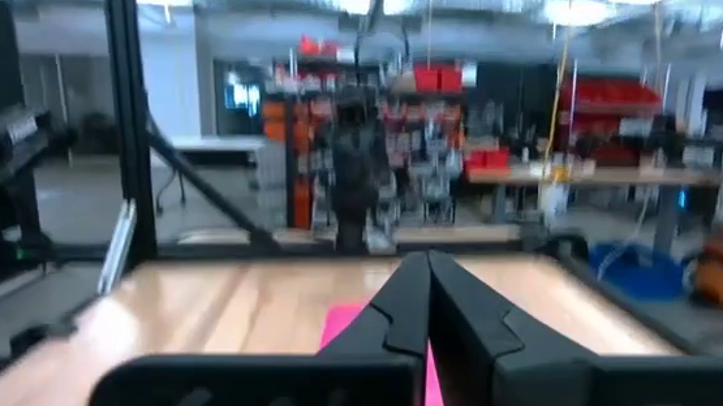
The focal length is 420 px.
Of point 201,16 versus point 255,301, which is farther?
point 201,16

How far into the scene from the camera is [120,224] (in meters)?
0.683

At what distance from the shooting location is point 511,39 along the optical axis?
386.6 centimetres

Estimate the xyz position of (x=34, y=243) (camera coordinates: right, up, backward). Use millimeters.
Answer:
(-549, -69, -734)

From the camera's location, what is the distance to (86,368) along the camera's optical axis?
44.3 cm

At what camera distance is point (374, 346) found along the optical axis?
2.39 inches

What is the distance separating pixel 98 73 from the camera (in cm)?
393.9

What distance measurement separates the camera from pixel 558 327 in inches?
20.29

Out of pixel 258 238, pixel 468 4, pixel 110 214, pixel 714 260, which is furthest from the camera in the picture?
pixel 468 4

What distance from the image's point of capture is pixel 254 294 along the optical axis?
61.6 centimetres

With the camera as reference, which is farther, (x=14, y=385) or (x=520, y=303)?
(x=520, y=303)

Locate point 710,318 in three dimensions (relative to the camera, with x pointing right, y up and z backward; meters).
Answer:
(1.763, -0.583, -2.027)

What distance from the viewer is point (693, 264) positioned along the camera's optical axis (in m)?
2.215

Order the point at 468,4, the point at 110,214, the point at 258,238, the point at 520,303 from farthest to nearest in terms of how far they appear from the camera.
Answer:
the point at 468,4
the point at 110,214
the point at 258,238
the point at 520,303

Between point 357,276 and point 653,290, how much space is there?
89.71 inches

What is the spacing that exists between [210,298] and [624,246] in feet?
8.590

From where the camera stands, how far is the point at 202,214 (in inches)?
141.44

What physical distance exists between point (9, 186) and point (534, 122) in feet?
12.778

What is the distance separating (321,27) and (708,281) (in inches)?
140.50

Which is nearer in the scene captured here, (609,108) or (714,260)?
(714,260)

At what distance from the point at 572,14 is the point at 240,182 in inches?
133.28

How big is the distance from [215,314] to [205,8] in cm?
415.5

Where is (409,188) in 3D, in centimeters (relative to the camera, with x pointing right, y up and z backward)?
(25.8, 8.0, -222.6)
